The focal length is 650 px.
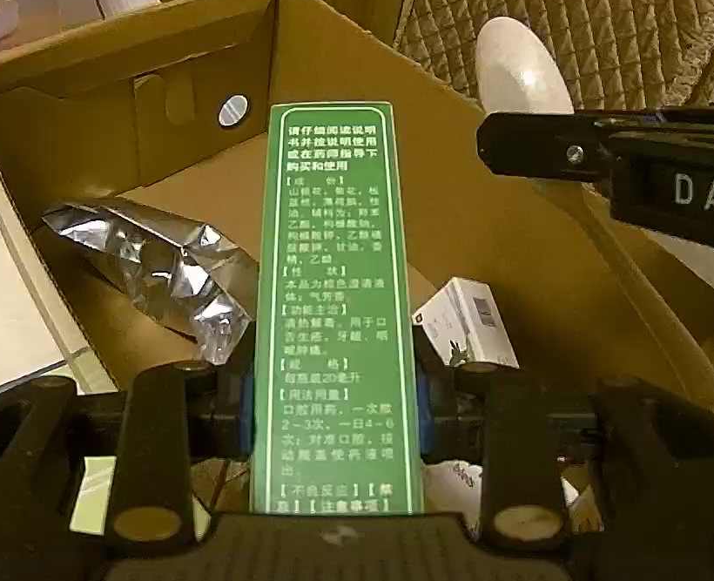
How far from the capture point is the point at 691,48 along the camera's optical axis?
55.7 centimetres

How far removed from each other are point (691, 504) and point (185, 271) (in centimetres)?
28.3

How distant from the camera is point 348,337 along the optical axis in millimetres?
122

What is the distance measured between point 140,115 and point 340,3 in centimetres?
60.5

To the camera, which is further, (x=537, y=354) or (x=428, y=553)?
(x=537, y=354)

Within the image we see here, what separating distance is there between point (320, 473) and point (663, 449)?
0.058 metres

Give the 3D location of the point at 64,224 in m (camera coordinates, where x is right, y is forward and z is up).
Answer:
(-0.155, 0.321, 0.031)

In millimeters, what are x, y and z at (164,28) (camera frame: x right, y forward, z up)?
(-110, 334, 145)

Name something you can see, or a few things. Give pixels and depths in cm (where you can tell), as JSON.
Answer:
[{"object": "open cardboard box", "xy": [571, 199]}, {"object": "foil pouch", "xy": [154, 270], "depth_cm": 32.8}, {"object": "small white carton", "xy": [473, 318], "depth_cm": 33.0}]

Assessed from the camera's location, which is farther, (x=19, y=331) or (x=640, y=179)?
(x=19, y=331)

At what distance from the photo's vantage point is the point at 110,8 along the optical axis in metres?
0.547

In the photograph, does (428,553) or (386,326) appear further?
(386,326)

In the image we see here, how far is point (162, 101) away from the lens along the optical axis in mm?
372

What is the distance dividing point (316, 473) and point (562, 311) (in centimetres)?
24.2

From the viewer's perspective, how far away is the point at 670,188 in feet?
0.387

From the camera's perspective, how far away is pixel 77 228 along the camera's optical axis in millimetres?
323

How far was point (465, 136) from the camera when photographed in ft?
1.047

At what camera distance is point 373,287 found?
0.419ft
